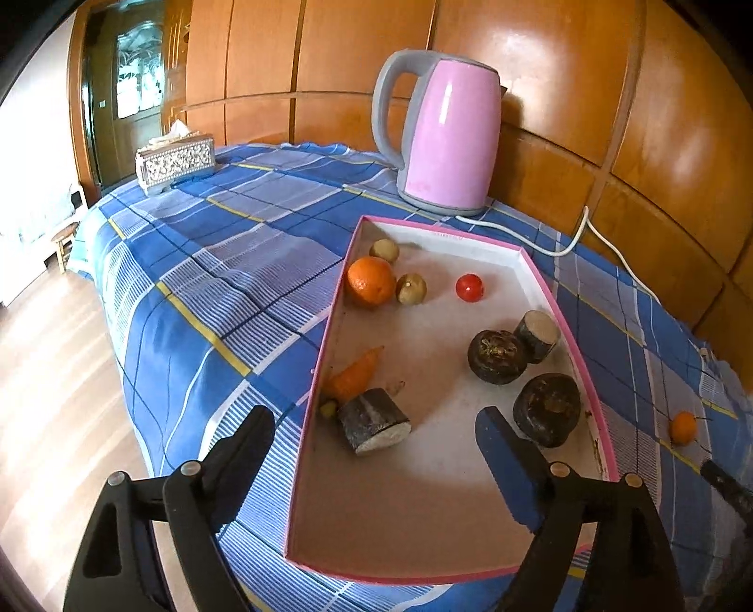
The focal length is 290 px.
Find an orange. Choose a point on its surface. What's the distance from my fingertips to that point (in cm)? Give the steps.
Where the fingertips would meet: pixel (373, 403), depth ≈ 13.1 cm
Orange: pixel (372, 281), depth ≈ 20.6 cm
Forward = object depth − fingertip depth = 20.6 − 13.1 = 7.5 cm
Right of the fingertips ≈ -0.1 cm
Down from the fingertips ≈ -6.8 cm
Total distance = √(forward² + right² + down²) = √(7.5² + (-0.1)² + (-6.8)²) = 10.1 cm
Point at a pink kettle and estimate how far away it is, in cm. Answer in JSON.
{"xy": [451, 132], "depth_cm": 30.7}
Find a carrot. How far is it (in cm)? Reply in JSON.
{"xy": [346, 385], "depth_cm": 15.4}
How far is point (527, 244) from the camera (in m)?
0.369
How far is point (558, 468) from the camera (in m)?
0.067
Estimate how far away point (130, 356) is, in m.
0.213
